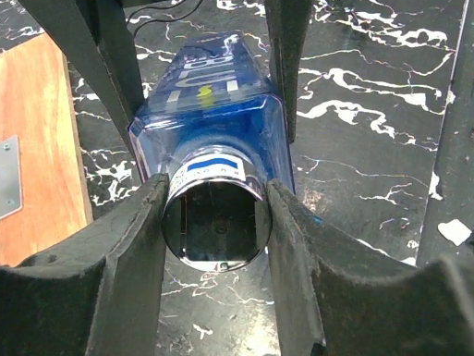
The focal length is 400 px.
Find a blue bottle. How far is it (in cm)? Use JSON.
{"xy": [207, 127], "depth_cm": 14.6}
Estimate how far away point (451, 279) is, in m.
0.04
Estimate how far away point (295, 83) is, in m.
0.16
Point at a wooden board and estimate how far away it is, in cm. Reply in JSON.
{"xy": [6, 99], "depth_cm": 49.2}
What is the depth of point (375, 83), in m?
0.38
